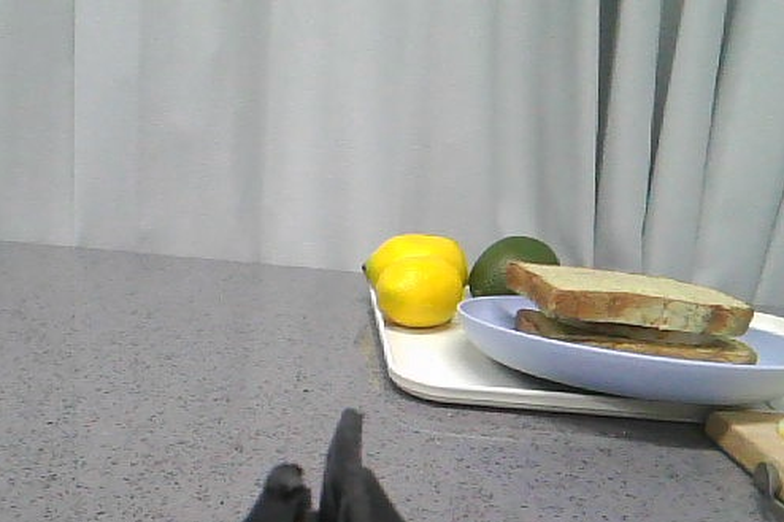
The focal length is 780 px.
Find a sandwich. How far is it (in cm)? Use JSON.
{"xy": [594, 308], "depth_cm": 47.2}
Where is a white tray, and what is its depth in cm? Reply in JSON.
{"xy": [435, 364], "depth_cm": 52.9}
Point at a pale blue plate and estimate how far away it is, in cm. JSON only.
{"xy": [570, 368], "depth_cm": 44.1}
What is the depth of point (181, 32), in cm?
71.5
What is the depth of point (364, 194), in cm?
77.5
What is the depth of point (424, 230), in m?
0.79
